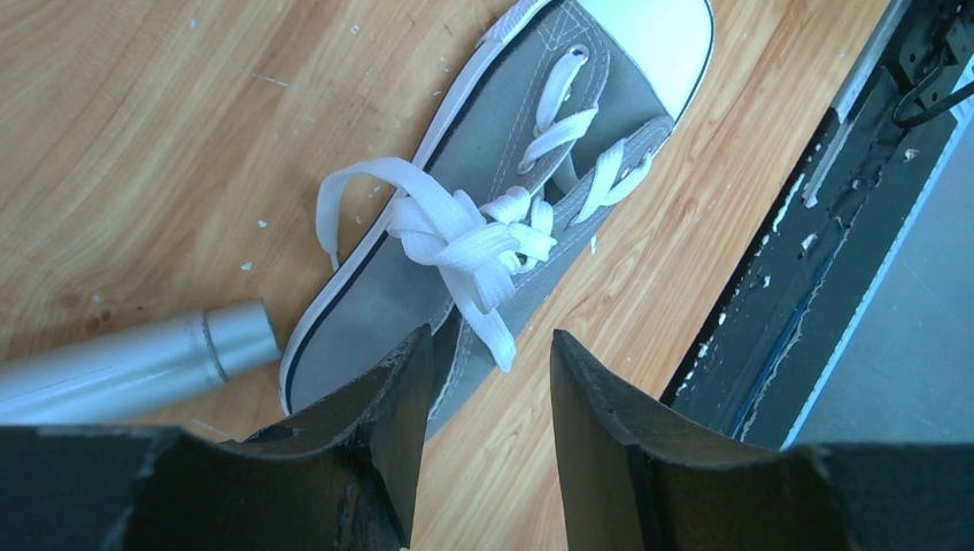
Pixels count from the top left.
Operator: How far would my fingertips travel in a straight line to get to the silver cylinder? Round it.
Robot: Approx. 13 cm.
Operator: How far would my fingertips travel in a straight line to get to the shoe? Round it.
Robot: Approx. 10 cm.
